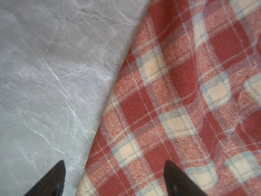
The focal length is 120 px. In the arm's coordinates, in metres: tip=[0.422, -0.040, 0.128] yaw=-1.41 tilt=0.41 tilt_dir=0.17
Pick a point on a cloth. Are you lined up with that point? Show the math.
Cloth: at (190, 104)
Going straight down, the gripper lands at: (114, 129)
Error right in the picture ≈ 0.110 m
Error up in the picture ≈ 0.038 m
Picture right, in the arm's axes = (cos(yaw), sin(yaw)) = (cos(-1.41), sin(-1.41)) = (0.160, -0.987)
Picture up, in the arm's axes = (-sin(yaw), cos(yaw)) = (0.987, 0.160)
Move = error right × picture right + error up × picture up = 0.110 × (0.160, -0.987) + 0.038 × (0.987, 0.160) = (0.055, -0.102) m
New position = tip + move = (0.422, -0.040) + (0.055, -0.102) = (0.477, -0.142) m
Length of the move = √(0.055² + (-0.102)²) = 0.116 m
Lined up (within 0.02 m)? 0.116 ≥ 0.02, so no
